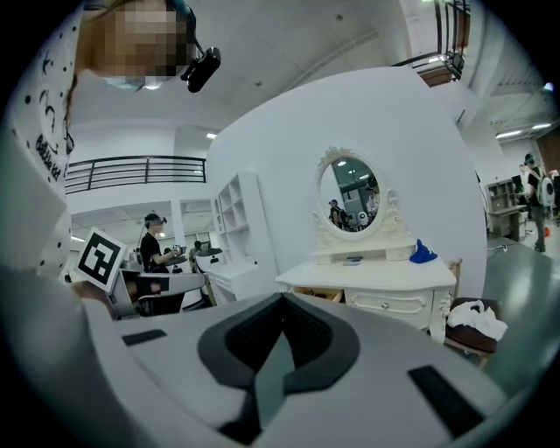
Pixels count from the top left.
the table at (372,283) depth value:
50.3 centimetres
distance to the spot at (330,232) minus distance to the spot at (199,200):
-207.4 centimetres
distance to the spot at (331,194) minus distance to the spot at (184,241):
-164.9 centimetres
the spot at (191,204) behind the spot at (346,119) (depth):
248.1 centimetres
